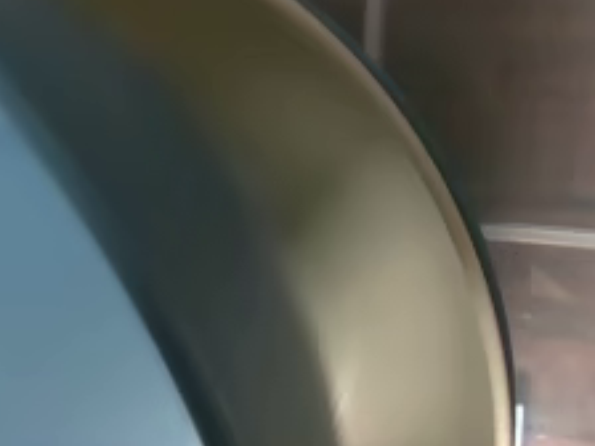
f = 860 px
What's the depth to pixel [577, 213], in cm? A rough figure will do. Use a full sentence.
From the viewpoint of this photo, pixel [577, 213] is 20cm away.

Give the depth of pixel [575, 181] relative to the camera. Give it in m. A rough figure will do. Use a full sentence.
Pixel [575, 181] is at a depth of 0.20m.

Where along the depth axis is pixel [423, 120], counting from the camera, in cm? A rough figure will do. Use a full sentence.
Pixel [423, 120] appears at a camera distance of 20cm.

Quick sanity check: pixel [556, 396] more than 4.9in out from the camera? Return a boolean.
True

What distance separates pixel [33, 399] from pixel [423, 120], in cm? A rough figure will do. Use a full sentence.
The segment joining pixel [33, 399] and pixel [423, 120] has a length of 11cm.

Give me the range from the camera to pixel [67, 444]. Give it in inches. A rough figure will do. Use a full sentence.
Pixel [67, 444] has a depth from the camera of 5in.

